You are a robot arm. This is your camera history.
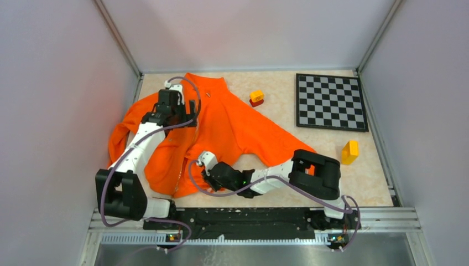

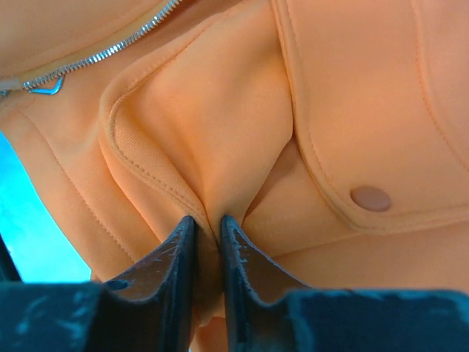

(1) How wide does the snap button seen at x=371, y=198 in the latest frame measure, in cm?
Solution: 1.2 cm
